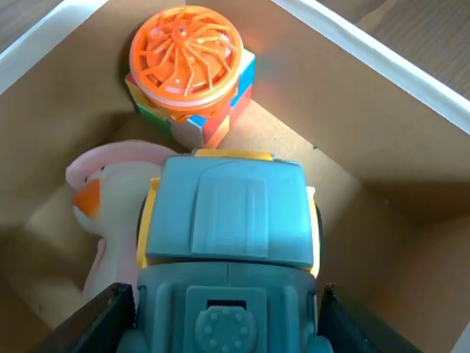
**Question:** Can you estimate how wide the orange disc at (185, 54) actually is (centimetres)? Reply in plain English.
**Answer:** Roughly 4.9 cm.

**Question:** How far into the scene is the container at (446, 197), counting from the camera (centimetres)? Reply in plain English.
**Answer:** That's 16.8 cm.

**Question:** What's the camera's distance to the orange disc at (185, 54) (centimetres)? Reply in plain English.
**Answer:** The depth is 15.7 cm.

